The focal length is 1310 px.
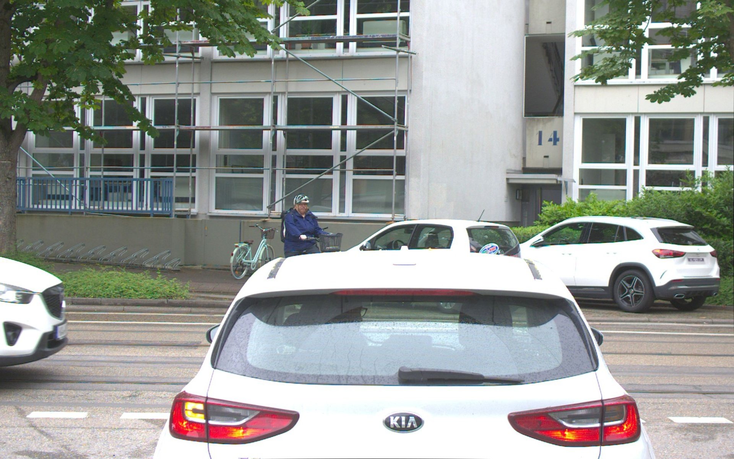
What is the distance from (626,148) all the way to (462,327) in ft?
115

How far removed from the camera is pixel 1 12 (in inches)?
930

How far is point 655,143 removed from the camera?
114 feet

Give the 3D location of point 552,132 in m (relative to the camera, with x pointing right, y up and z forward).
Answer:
(5.24, 2.58, 36.61)

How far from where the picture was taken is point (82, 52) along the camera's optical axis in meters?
22.4

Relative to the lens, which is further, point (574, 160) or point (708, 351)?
point (574, 160)

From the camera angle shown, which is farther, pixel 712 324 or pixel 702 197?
pixel 702 197

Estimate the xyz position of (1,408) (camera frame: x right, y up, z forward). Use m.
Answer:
(-2.86, -1.43, 10.31)

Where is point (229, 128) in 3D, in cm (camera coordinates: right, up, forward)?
(-321, 228, 3108)

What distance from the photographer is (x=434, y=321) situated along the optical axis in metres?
4.30

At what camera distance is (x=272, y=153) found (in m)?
31.3

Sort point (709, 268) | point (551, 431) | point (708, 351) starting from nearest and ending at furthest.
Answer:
point (551, 431)
point (708, 351)
point (709, 268)

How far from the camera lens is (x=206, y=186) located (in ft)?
106

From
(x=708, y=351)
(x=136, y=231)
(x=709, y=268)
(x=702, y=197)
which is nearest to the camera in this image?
(x=708, y=351)

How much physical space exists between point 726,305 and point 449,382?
2019 centimetres

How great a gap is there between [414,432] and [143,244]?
89.7 ft

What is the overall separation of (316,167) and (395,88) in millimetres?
6802

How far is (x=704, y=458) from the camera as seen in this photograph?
8.95 m

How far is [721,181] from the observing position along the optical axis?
33.9m

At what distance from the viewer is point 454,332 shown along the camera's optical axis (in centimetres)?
432

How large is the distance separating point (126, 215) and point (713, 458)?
23.6 meters

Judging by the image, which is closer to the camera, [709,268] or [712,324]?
[712,324]

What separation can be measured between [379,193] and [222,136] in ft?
14.0
